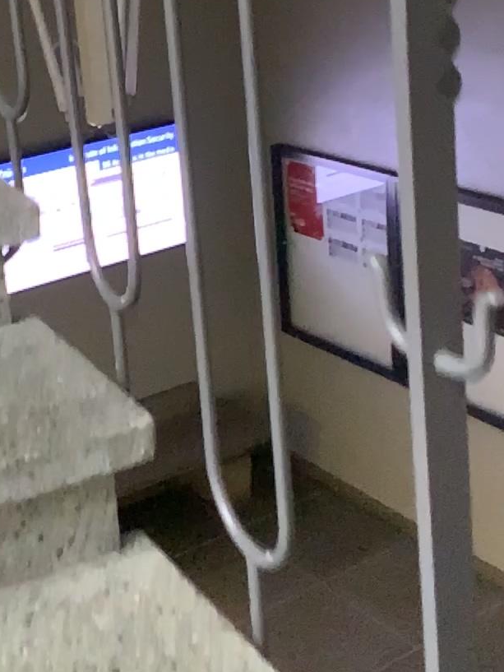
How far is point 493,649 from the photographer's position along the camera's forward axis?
100 centimetres

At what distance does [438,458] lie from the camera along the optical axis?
97 cm

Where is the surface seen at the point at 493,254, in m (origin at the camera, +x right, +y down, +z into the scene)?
(0.16, -0.06, 0.91)

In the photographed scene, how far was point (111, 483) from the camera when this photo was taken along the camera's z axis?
142 centimetres

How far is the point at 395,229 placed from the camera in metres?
0.93

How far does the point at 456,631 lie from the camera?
1.02 metres

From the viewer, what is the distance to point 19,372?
148cm

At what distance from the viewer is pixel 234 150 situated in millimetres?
1150

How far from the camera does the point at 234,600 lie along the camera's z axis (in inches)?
53.5

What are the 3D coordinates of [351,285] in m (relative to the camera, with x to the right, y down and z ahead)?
(0.08, -0.04, 1.01)

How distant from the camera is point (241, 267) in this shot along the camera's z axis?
117cm
